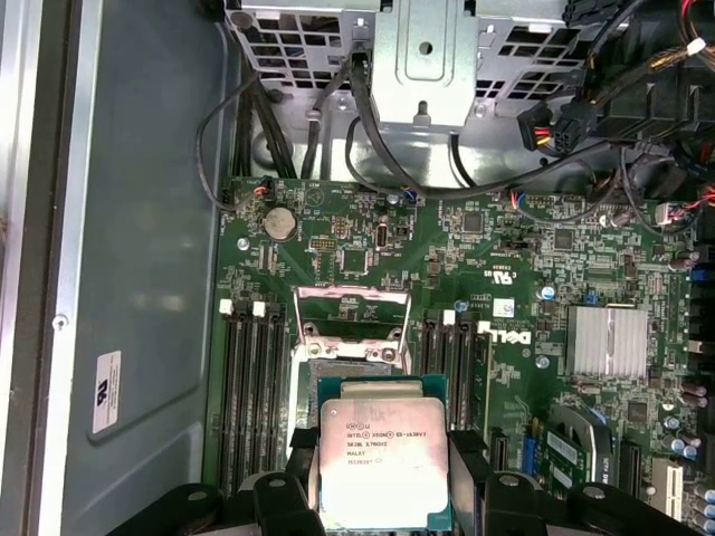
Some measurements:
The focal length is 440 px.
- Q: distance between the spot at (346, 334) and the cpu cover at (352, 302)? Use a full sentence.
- The straight-line distance between the spot at (346, 334) and the cpu cover at (352, 302) is 2.1 cm.
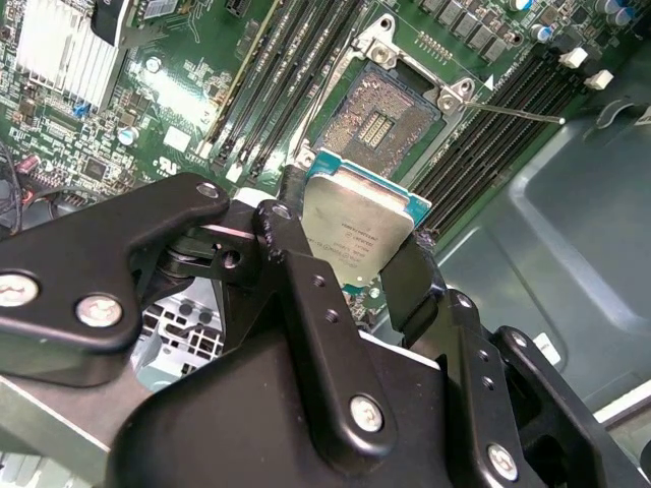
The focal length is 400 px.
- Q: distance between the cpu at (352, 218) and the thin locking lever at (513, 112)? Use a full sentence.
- The straight-line distance between the cpu at (352, 218) and the thin locking lever at (513, 112) is 10.6 cm.
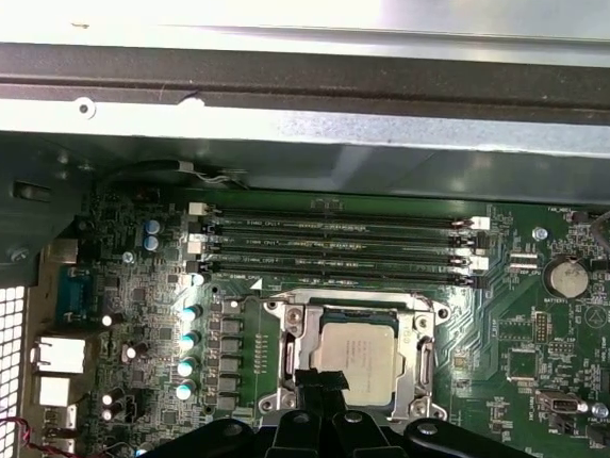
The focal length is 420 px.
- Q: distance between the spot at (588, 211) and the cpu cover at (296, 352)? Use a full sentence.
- The straight-line distance between the spot at (588, 211) and the cpu cover at (296, 352) is 17.8 cm.
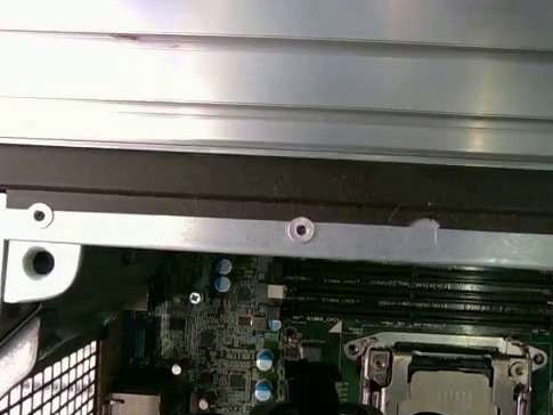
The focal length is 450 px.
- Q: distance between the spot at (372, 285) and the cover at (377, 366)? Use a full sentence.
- The straight-line distance between the spot at (372, 285) and the cover at (377, 366) is 4.0 cm.
